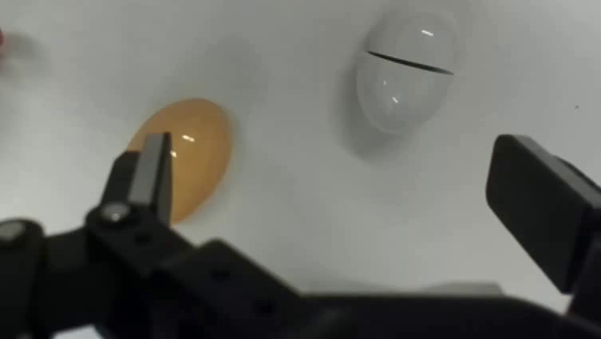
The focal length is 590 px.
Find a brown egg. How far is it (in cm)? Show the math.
Position in the image: (194, 119)
Endpoints: (163, 108), (212, 191)
Apparent size = sqrt((212 - 163)^2 + (191 - 108)^2) = 96 px
True size ≈ 4.4 cm
Depth = focal length * true size / apparent size = 590 * 4.4 / 96 = 27.0 cm
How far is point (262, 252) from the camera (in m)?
0.30
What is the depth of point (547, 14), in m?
0.28
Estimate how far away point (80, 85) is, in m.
0.29
